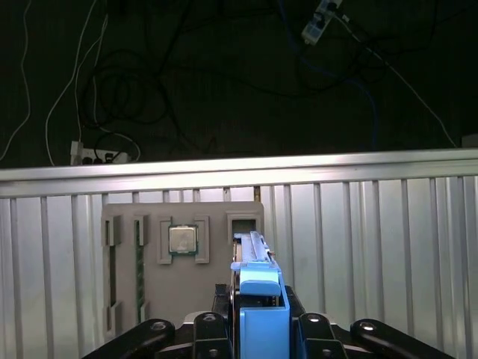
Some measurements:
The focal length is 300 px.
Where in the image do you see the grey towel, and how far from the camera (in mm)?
Not found.

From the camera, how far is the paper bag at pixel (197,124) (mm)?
Paper bag not found.

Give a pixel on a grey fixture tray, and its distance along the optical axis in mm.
(150,292), 376mm

